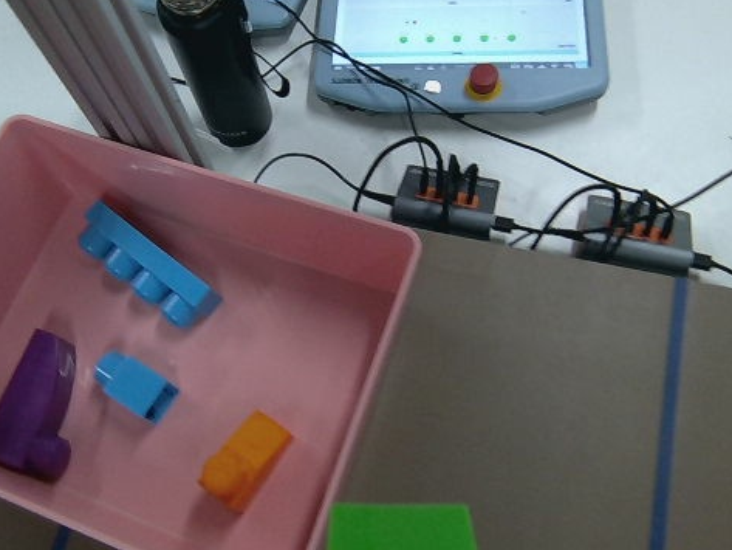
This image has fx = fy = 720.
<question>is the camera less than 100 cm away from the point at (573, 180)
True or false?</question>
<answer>true</answer>
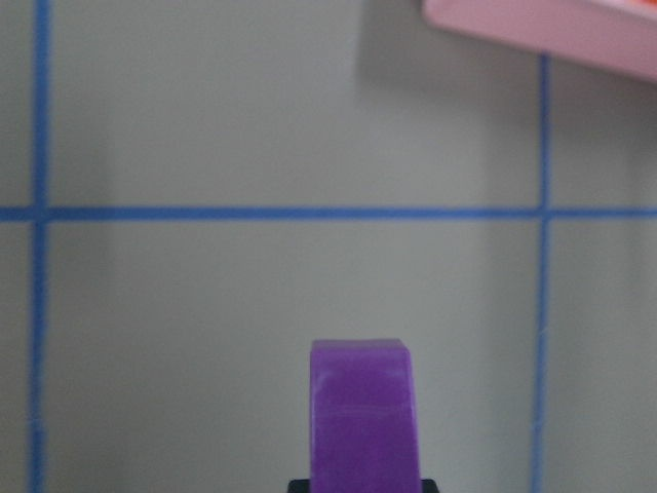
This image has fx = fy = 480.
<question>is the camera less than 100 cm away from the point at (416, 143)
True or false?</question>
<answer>true</answer>
